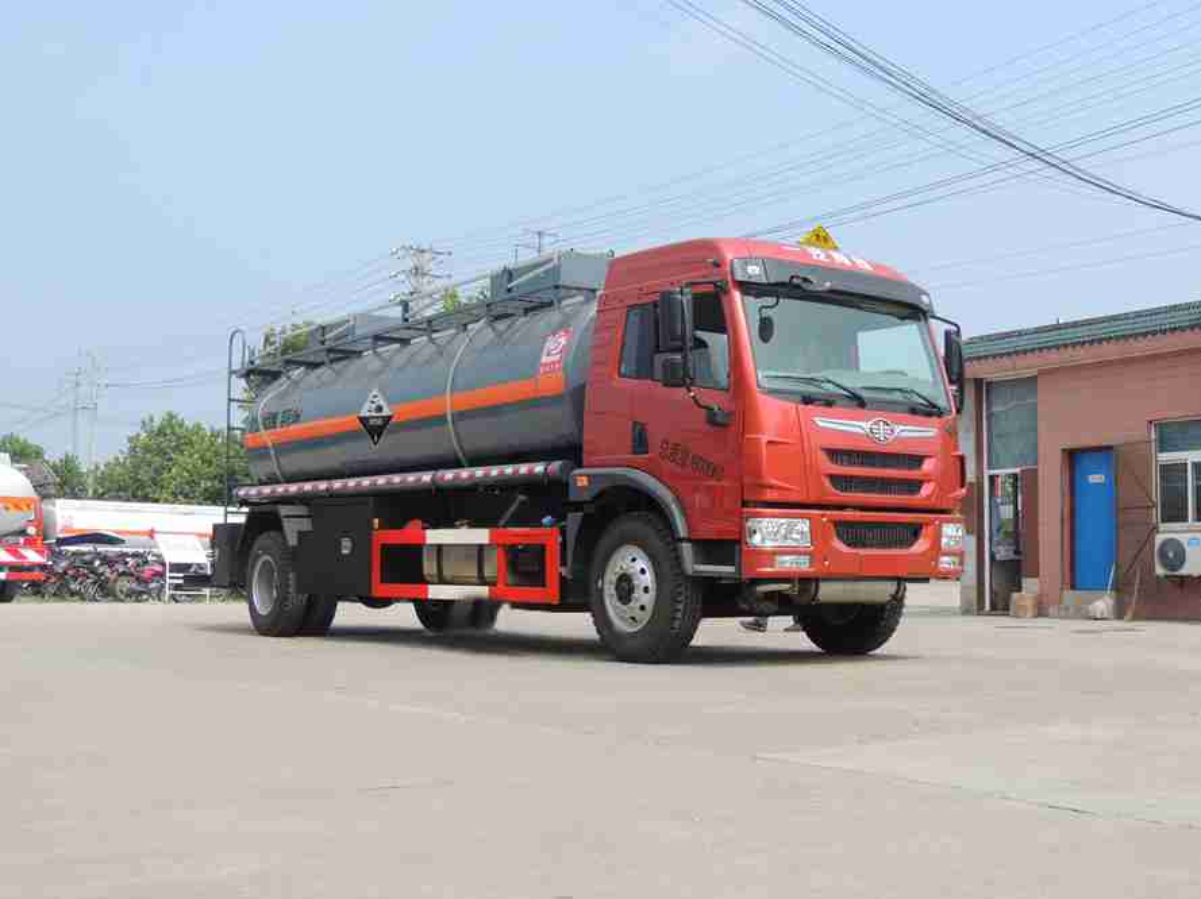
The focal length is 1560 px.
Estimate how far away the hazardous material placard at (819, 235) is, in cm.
1103.4
